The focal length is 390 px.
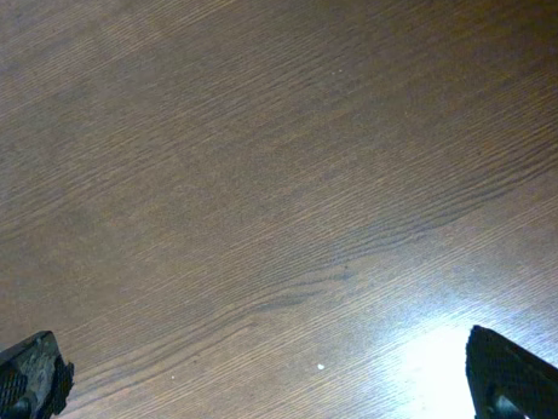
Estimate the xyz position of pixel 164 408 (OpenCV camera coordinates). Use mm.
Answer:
(-102, 177, 339)

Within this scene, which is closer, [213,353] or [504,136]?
[213,353]

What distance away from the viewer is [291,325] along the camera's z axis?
352 mm

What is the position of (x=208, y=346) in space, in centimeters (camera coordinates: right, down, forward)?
(-6.3, 12.2, 34.5)

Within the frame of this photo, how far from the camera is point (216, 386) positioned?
34.4cm

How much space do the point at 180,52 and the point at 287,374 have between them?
310 millimetres

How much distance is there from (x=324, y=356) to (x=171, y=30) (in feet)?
1.085

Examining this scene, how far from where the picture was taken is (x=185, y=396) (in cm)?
34.1

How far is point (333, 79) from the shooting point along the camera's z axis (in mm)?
369

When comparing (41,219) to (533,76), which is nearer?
(41,219)

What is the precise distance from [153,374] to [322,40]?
34.2 centimetres

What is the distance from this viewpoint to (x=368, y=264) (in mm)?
361

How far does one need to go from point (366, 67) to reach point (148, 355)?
1.082 ft

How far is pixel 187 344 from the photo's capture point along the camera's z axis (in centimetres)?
34.4

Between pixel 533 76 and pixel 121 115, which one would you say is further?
pixel 533 76

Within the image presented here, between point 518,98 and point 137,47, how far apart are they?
35.9 centimetres

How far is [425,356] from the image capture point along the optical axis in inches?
14.17

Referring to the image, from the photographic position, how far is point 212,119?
1.176 feet

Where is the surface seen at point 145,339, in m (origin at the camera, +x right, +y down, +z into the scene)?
(-0.119, 0.116, 0.341)

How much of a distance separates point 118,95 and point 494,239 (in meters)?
0.370

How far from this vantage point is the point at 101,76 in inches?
13.91
